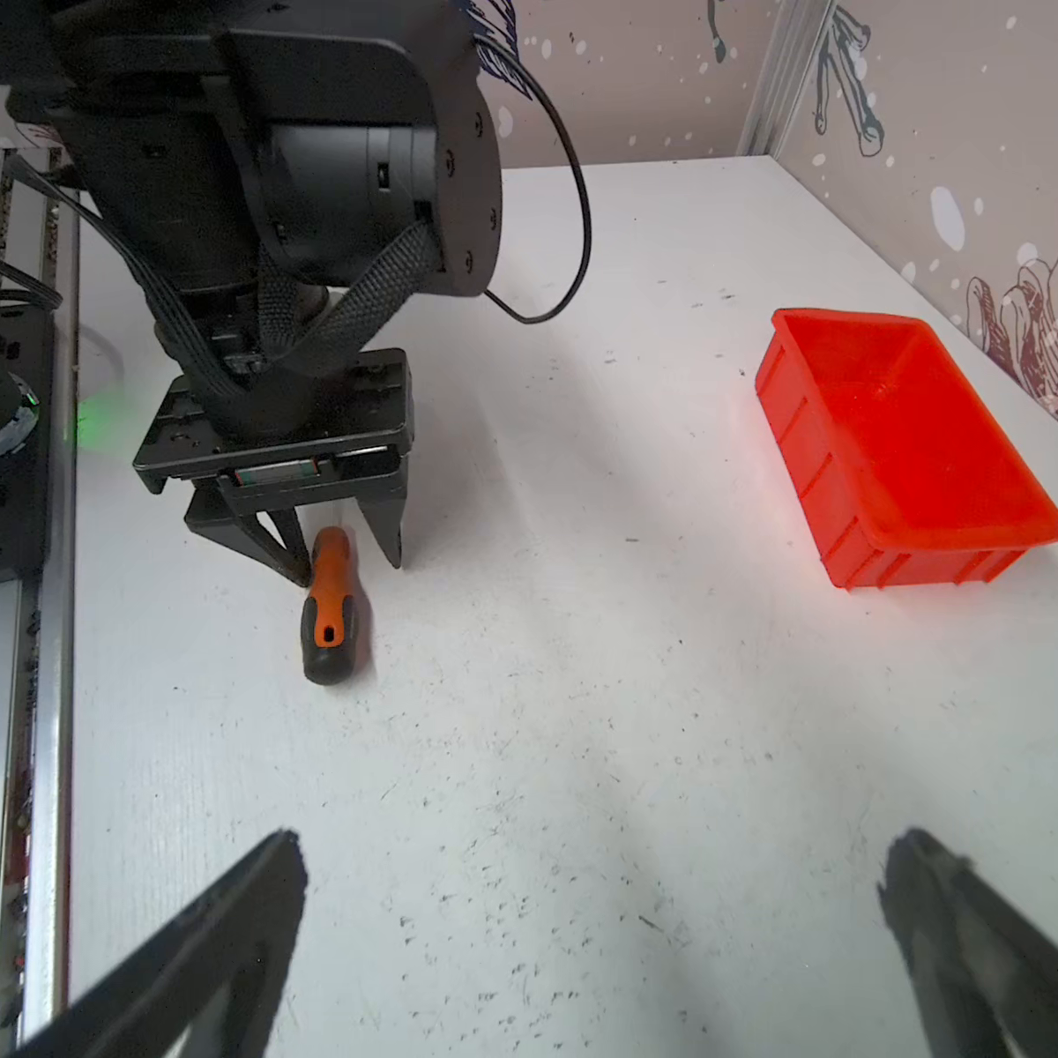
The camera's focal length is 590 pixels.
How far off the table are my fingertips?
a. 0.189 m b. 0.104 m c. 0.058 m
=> a. 0.189 m
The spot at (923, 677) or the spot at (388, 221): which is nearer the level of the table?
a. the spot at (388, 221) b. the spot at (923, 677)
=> b. the spot at (923, 677)
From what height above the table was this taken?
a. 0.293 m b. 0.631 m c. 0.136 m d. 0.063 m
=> a. 0.293 m
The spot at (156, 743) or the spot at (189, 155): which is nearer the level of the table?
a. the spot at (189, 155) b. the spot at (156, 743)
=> b. the spot at (156, 743)
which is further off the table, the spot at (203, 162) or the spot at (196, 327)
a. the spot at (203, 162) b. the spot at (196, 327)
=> a. the spot at (203, 162)
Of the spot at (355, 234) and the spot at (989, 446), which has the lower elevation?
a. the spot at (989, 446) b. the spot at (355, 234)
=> a. the spot at (989, 446)
